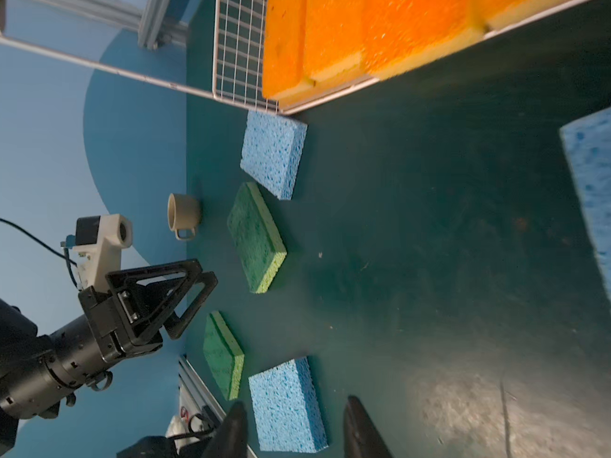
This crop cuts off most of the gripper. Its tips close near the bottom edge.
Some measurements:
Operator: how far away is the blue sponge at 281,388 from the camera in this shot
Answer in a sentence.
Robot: The camera is 330 mm from the blue sponge at 281,388.
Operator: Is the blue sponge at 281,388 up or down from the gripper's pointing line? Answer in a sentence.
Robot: In gripper coordinates, the vertical direction toward the blue sponge at 281,388 is down.
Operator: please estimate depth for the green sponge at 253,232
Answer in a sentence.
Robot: It's 395 mm away.
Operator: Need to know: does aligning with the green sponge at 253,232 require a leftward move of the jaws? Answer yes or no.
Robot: Yes
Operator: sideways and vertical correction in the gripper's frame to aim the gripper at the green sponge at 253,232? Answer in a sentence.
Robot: To center the green sponge at 253,232 on the tool axis, the gripper moves 44 mm to the left and 77 mm down.
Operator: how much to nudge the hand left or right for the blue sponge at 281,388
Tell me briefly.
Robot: 7 mm to the left.
